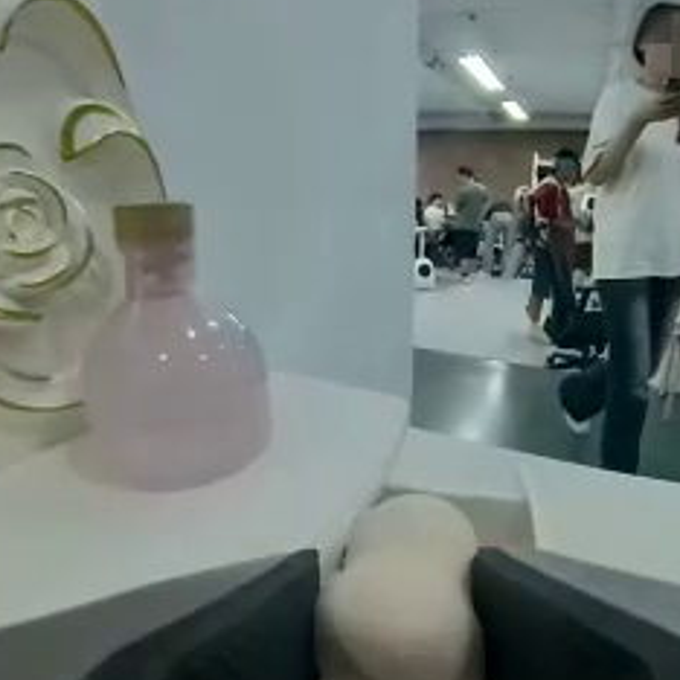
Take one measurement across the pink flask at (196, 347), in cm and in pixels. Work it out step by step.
Real size: about 6.4 cm
Edges: (91, 347), (257, 347)
Size in the image = 257 - 91 = 166 px
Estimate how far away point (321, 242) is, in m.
0.417
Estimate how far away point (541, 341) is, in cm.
317.9
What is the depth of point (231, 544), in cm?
13.0
